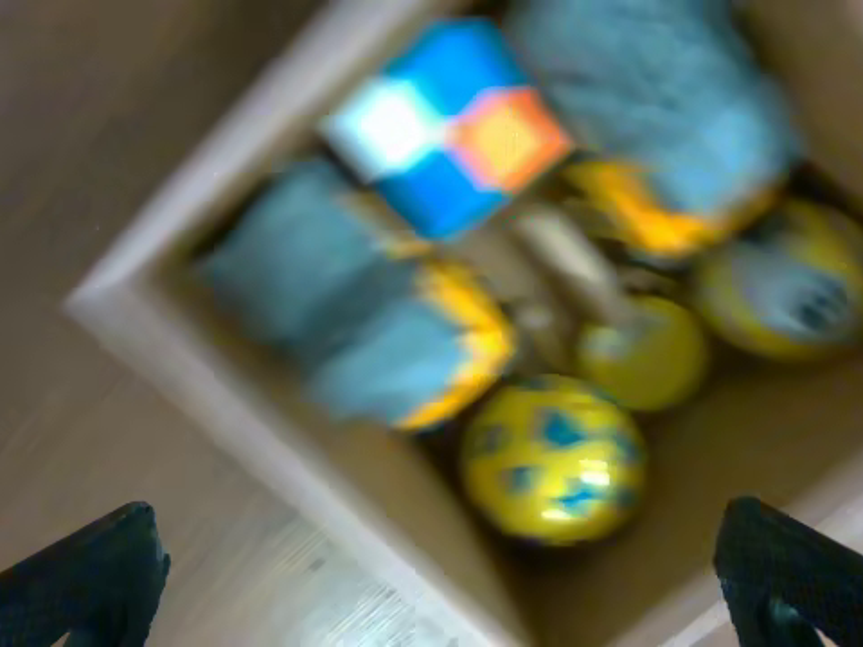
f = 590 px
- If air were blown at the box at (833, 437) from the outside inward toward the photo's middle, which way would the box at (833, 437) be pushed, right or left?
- Left.
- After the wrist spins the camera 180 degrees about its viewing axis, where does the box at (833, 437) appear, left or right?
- Left.
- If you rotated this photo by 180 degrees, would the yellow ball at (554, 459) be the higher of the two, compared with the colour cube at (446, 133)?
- Yes.
